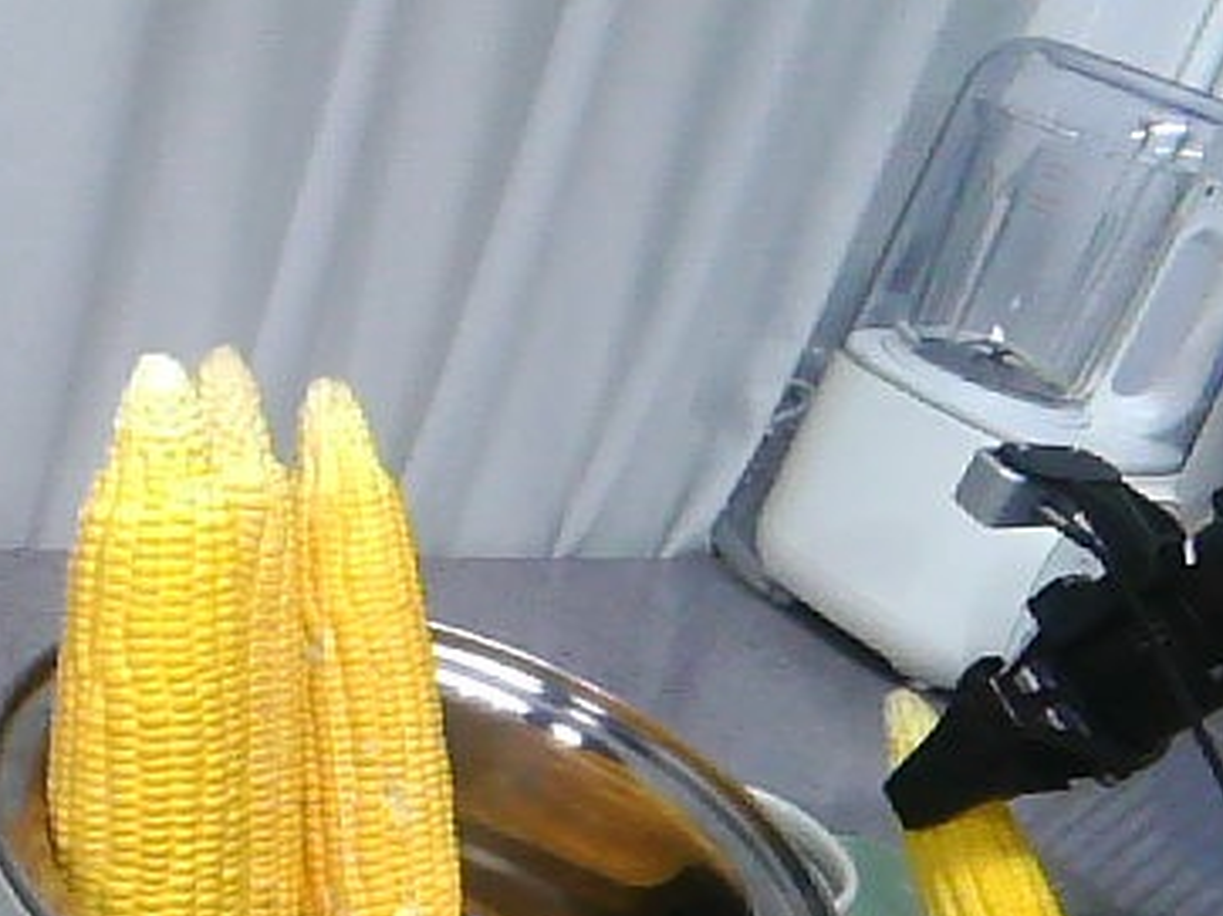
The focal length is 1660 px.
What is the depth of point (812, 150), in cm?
95.3
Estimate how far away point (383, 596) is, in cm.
49.3
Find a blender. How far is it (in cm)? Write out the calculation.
Pixel: (1099, 224)
Opposite edges: (889, 662), (1172, 81)
Apparent size = sqrt((1172 - 889)**2 + (662 - 81)**2) = 646 px
Actual size ~ 35.8 cm
Distance from the camera = focal length * actual size / apparent size = 1660 * 35.8 / 646 = 92.0 cm
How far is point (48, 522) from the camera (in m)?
0.799
